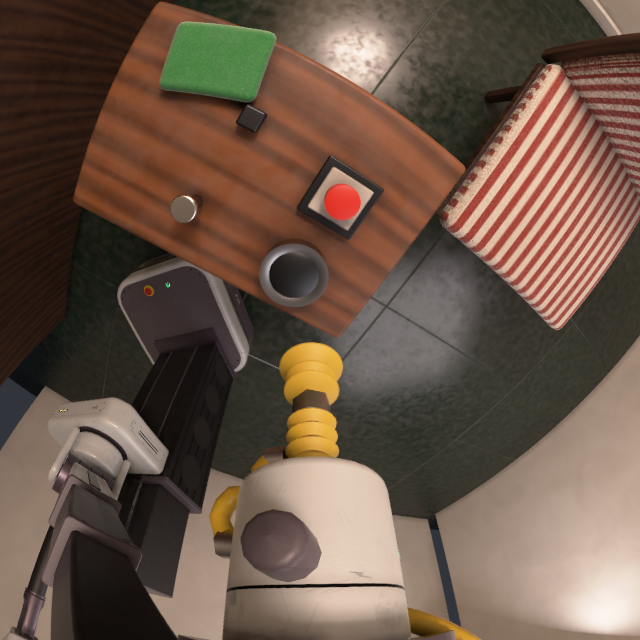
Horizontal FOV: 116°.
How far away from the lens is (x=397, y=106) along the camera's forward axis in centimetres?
102.2

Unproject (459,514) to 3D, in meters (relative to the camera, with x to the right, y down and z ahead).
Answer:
(1.434, 1.999, 2.598)

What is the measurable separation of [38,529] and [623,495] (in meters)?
3.950

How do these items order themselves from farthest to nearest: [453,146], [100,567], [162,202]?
[453,146]
[162,202]
[100,567]

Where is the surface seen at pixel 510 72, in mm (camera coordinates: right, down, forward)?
(830, -1079, 894)

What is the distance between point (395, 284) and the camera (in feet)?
4.706

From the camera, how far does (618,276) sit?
4.633ft

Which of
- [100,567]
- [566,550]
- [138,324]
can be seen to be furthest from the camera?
[566,550]

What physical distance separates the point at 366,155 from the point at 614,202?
1046 mm

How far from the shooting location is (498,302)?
149.7 centimetres

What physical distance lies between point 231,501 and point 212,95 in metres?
0.492

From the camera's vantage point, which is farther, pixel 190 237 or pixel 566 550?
pixel 566 550

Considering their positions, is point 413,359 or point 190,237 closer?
point 190,237

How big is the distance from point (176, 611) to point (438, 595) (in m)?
2.412

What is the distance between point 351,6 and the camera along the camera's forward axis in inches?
31.02

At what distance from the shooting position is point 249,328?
143.2 cm

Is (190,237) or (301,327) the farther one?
(301,327)

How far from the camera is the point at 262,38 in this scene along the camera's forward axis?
312mm

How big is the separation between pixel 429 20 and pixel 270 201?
3.905 feet

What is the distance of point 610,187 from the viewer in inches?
27.57

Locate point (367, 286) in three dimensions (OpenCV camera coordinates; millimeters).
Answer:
(84, -59, 553)

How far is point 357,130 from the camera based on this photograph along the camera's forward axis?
1.361ft

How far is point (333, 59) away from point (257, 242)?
97.4 cm
